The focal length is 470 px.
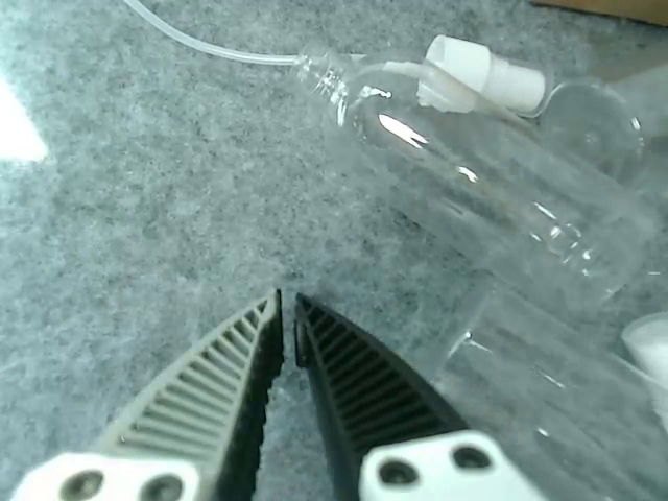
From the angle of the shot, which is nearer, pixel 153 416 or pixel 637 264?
pixel 153 416

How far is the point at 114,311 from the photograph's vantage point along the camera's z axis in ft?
0.500

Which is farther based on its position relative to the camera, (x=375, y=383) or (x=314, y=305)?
(x=314, y=305)

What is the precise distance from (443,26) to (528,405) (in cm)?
13.7

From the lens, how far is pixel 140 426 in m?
0.086

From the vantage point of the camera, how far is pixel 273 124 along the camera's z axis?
0.547ft

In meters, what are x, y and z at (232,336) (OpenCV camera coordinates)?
(-0.025, 0.020, 0.115)

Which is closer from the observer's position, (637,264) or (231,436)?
(231,436)

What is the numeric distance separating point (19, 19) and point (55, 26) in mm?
15

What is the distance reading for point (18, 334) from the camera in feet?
0.491

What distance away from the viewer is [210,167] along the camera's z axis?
0.163 meters

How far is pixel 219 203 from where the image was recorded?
0.162 m

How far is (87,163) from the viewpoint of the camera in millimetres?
162

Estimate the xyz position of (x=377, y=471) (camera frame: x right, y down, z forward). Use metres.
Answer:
(0.007, 0.033, 0.072)

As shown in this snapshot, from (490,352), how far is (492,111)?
0.260 feet

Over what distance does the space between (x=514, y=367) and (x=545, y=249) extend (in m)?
0.040

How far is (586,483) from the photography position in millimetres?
148

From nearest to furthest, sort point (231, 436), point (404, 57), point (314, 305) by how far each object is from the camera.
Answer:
1. point (231, 436)
2. point (314, 305)
3. point (404, 57)

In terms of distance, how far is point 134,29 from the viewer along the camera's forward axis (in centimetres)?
17.2

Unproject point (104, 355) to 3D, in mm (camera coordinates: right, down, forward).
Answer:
(-72, 32, 149)

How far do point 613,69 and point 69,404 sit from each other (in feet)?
0.721

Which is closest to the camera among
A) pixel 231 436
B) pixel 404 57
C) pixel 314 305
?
pixel 231 436
